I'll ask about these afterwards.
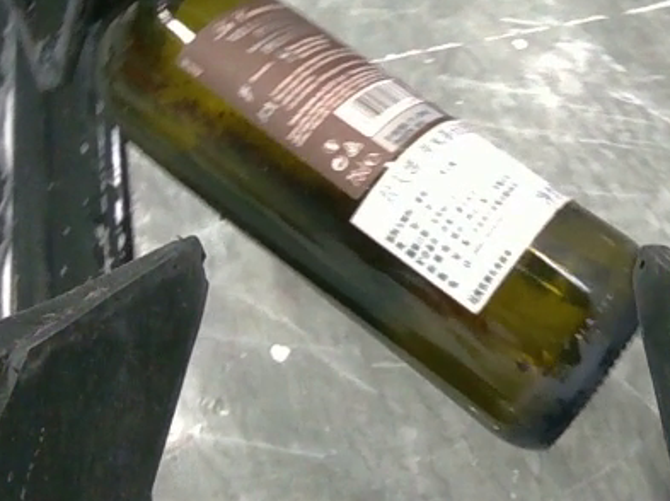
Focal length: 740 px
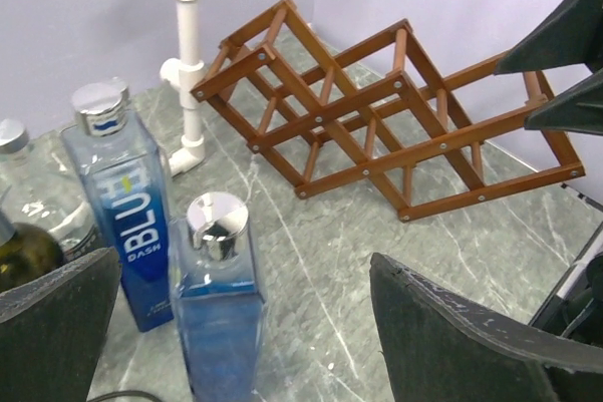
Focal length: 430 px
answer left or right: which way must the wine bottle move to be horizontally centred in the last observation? right
